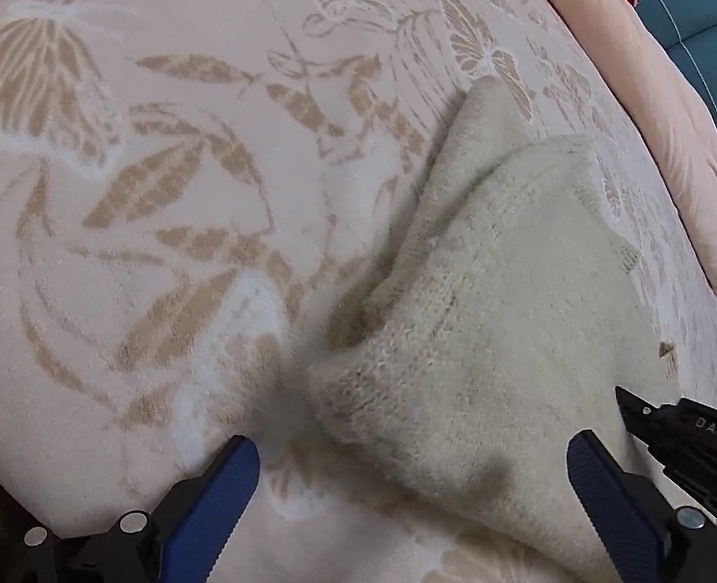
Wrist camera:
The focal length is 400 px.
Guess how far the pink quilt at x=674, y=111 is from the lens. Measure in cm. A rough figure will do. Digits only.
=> 76
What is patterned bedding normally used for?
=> Covering a bed
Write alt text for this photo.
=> An open gripper with blue-padded fingers hovers over a crumpled pale knitted item on leaf-patterned fabric.
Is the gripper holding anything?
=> No, its jaws are open and nothing is gripped between them.
